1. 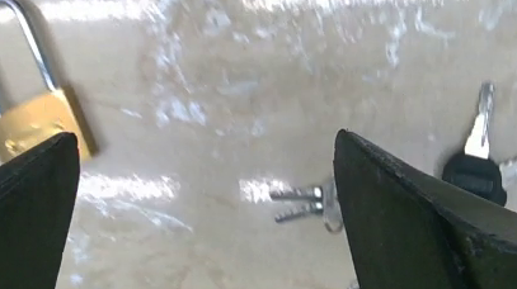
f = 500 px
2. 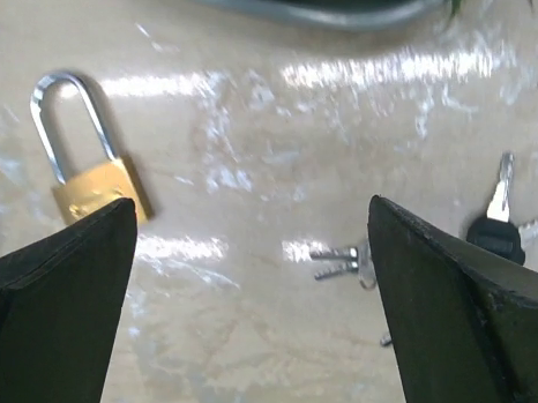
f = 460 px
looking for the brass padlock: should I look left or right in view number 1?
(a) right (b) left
b
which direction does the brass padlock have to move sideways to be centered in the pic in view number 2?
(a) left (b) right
b
